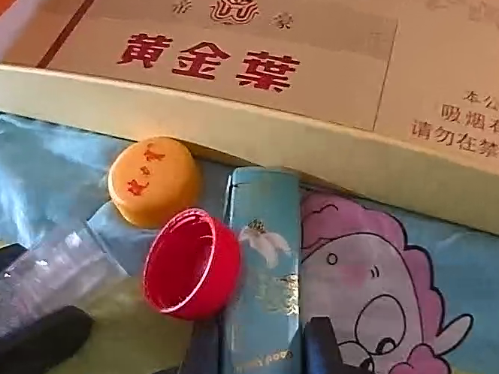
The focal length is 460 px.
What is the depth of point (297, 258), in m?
0.128
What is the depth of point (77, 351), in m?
0.124
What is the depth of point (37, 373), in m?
0.108
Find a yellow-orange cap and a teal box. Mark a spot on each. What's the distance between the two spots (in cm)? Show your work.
Yellow-orange cap: at (154, 181), depth ≈ 14.0 cm
Teal box: at (262, 357), depth ≈ 11.4 cm
Offset across the image ≈ 5.8 cm
Depth offset = 14.0 - 11.4 = 2.6 cm
Total distance = √(offset across the image² + depth offset²) = √(5.8² + 2.6²) = 6.4 cm
